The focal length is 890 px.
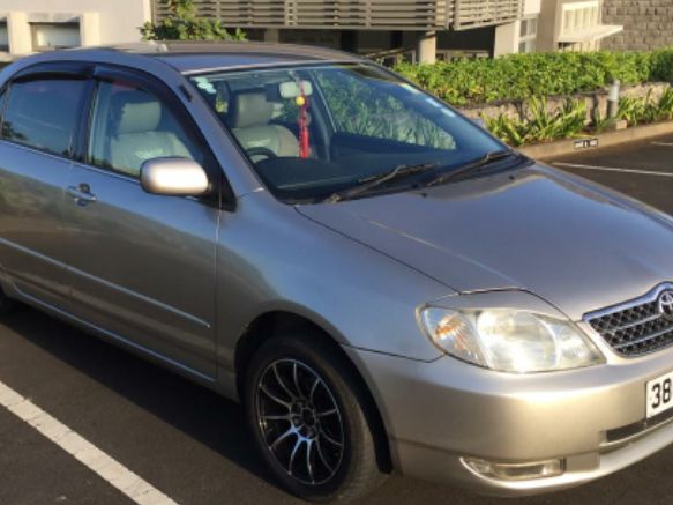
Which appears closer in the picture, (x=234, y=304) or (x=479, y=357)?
(x=479, y=357)

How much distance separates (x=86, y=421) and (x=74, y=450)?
0.27 meters

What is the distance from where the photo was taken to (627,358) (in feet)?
9.68

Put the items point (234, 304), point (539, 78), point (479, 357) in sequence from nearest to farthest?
point (479, 357) → point (234, 304) → point (539, 78)

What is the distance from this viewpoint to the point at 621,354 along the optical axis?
295 cm

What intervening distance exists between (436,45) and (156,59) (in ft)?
46.5

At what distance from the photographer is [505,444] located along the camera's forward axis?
284 centimetres

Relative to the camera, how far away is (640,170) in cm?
1049

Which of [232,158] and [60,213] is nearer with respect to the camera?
[232,158]

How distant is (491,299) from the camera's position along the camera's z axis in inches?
115

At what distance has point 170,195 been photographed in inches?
143

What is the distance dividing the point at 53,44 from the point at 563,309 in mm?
14931

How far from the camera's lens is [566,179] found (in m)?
4.13

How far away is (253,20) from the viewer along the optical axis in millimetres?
14317

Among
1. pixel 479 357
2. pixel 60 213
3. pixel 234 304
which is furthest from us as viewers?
pixel 60 213

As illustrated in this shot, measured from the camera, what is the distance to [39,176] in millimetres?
4399

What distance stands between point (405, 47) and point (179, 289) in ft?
43.4

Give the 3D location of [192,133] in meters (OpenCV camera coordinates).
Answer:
(-0.61, -0.50, 3.75)

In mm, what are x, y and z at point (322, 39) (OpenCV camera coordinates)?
(-260, -3980, 16667)

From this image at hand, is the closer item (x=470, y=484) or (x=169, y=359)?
(x=470, y=484)

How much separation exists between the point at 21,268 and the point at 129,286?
1.09 meters

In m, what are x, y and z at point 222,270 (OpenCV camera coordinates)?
(-0.44, 0.07, 3.43)

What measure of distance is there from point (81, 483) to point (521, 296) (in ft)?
6.19
